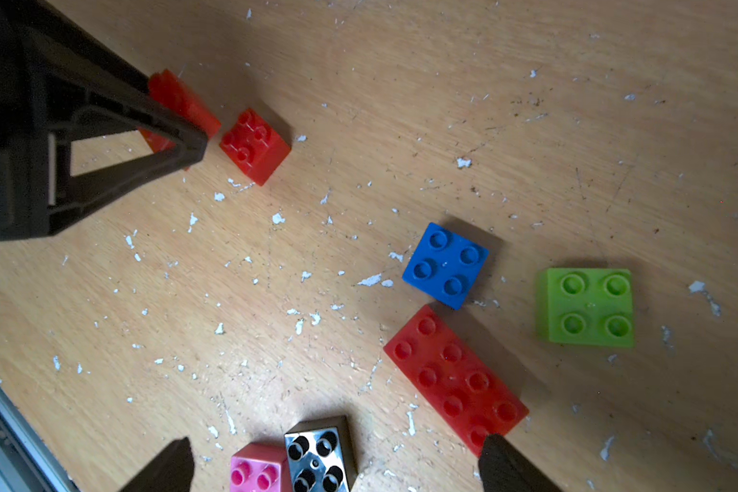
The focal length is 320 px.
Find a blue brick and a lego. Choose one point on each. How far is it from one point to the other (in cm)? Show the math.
Blue brick: pixel (448, 258), depth ≈ 16.0 cm
Lego: pixel (458, 384), depth ≈ 15.3 cm
Difference in the image plane ≈ 5.6 cm
Depth difference = 16.0 - 15.3 = 0.7 cm
Distance = √(difference in the image plane² + depth difference²) = √(5.6² + 0.7²) = 5.6 cm
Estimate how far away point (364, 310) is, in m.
0.190
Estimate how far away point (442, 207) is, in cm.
18.4
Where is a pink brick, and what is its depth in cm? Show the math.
Pixel: (260, 470)
Edges: (231, 485), (290, 486)
Span in pixels = √((290 - 231)² + (486 - 485)²) = 59 px
Actual span ≈ 3.2 cm
Depth = focal length · actual span / span in pixels = 320 · 3.2 / 59 = 17.4 cm
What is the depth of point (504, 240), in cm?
17.3
